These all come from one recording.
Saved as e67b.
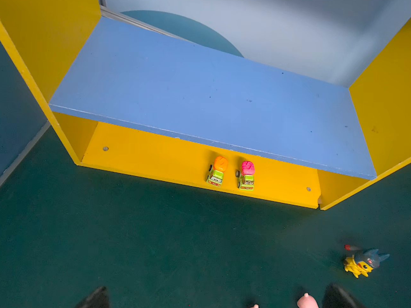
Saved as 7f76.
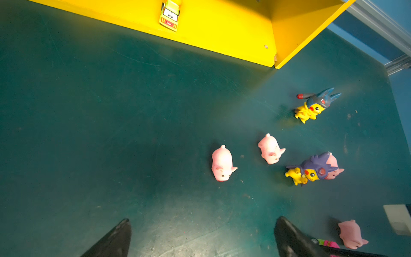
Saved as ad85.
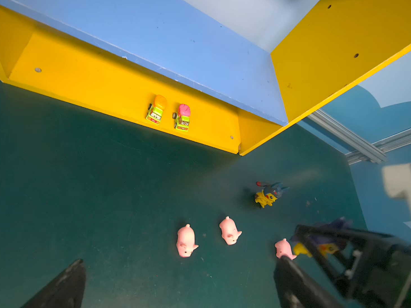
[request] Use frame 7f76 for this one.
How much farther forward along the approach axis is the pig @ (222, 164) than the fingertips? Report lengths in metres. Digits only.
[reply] 0.106
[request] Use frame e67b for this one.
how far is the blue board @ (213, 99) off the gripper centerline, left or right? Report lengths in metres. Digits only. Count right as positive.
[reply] -0.005
